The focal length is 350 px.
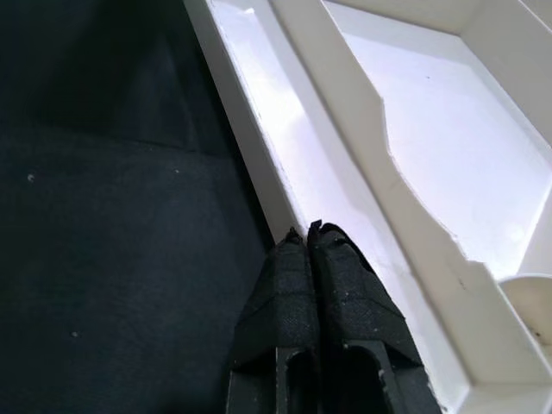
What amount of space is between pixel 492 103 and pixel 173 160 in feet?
0.845

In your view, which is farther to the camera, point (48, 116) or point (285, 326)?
point (48, 116)

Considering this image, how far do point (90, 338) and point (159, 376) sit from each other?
26 millimetres

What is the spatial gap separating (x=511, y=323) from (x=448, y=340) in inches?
1.14

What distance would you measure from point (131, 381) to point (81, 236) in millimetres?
56

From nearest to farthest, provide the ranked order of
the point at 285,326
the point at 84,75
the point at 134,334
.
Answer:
the point at 285,326 → the point at 134,334 → the point at 84,75

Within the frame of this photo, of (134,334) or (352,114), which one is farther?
(352,114)

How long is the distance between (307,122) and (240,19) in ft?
0.284

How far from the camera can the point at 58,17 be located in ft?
0.624

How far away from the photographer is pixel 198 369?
12.1 cm

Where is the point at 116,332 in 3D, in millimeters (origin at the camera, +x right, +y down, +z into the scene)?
(-55, 44, 119)

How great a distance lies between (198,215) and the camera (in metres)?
0.152

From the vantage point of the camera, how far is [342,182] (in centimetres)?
17.4

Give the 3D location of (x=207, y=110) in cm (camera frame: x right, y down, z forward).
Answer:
(-3.6, -4.8, 18.5)

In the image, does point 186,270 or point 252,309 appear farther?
point 186,270

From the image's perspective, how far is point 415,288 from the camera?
151 mm

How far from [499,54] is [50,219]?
35.5cm

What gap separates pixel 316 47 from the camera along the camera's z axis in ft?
0.663

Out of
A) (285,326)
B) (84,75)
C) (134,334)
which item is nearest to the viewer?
(285,326)

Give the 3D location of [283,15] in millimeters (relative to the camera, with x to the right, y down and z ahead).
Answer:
(5, -122, 227)

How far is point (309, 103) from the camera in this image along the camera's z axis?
19.6 centimetres

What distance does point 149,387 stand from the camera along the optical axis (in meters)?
0.114

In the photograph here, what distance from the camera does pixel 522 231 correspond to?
0.215 meters
